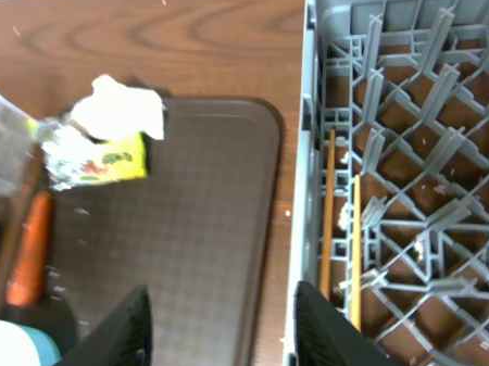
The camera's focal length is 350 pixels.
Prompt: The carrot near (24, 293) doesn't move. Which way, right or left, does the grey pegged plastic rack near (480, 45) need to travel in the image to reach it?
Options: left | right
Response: left

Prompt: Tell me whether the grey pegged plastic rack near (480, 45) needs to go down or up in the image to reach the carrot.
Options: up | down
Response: down

